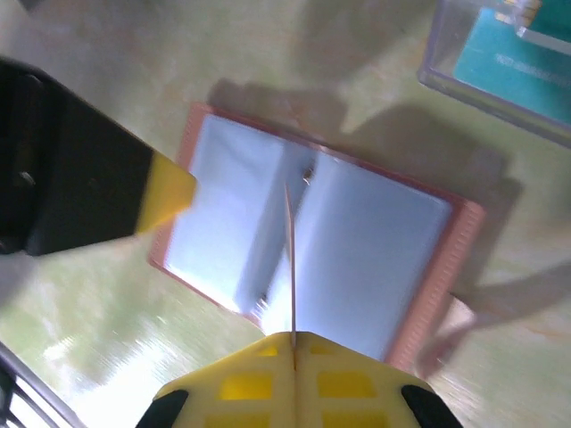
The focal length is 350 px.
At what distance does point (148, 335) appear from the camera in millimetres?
233

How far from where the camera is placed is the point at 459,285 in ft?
0.502

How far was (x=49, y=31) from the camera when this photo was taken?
252 millimetres

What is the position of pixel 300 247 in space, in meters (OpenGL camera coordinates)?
(0.006, -0.016, -0.172)

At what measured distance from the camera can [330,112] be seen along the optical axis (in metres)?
0.172

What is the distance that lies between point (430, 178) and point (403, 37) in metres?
0.065

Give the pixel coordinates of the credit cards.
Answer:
(290, 259)

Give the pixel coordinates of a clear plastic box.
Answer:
(504, 67)

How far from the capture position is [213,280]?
0.638ft

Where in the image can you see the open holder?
[375, 259]

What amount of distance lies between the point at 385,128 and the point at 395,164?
0.017m

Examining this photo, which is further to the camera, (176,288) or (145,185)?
(176,288)

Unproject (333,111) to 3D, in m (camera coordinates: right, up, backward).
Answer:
(0.022, 0.051, -0.171)

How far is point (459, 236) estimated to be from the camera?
0.494 feet

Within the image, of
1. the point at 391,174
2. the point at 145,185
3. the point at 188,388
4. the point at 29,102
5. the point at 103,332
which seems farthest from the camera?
the point at 103,332

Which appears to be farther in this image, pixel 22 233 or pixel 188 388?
pixel 22 233

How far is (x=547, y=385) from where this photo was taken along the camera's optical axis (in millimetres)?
142

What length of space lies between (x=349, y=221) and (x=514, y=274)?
0.236 ft

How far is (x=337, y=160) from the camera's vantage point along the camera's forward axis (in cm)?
17.0

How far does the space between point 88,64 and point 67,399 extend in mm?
257
